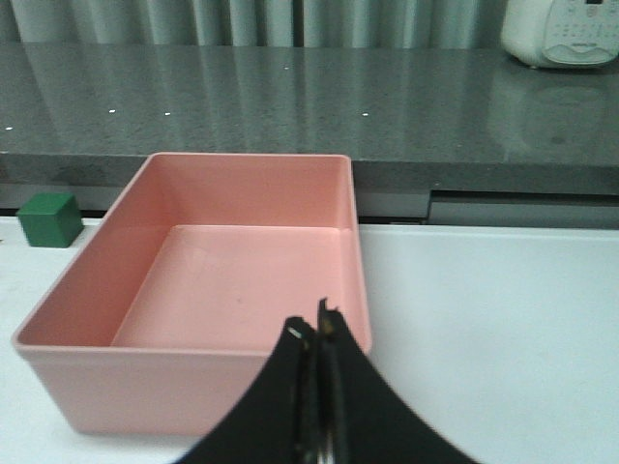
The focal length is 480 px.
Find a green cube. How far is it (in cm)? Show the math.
Position in the image: (50, 217)
Endpoints: (49, 193), (49, 246)
Span in the image = 246 - 193 = 53 px
True span ≈ 6.5 cm
Distance from the camera = focal length * true span / span in the image = 480 * 6.5 / 53 = 58.9 cm
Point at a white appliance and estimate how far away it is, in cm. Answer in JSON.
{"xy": [546, 33], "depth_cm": 85.6}
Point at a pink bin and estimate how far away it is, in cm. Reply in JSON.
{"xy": [153, 333], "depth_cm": 45.8}
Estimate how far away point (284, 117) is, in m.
0.709
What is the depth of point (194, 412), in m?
0.346
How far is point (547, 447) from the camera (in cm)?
36.2
